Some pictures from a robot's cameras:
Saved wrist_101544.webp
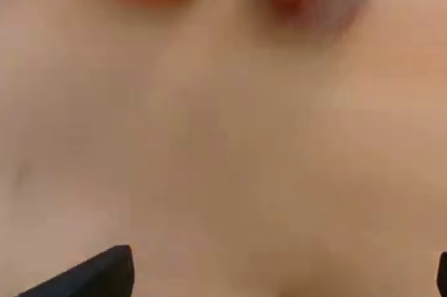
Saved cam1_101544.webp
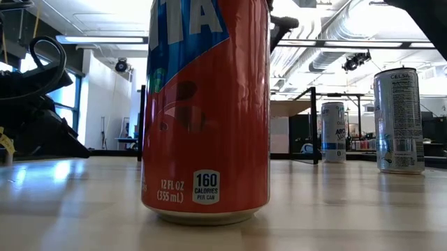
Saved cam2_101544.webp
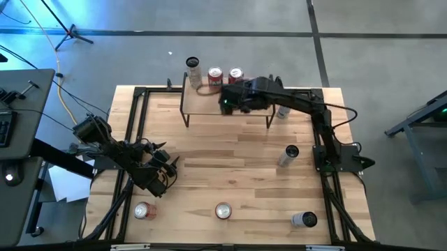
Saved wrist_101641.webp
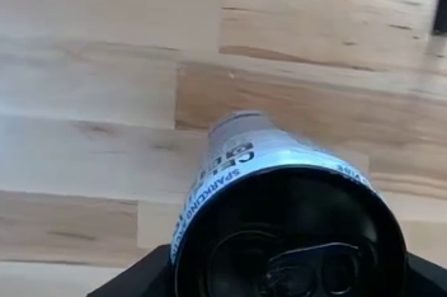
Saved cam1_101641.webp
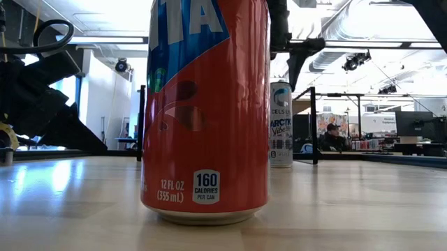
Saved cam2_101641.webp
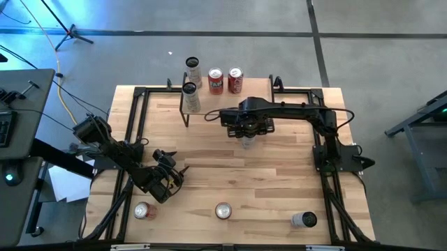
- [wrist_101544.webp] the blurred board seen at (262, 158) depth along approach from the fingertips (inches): 10
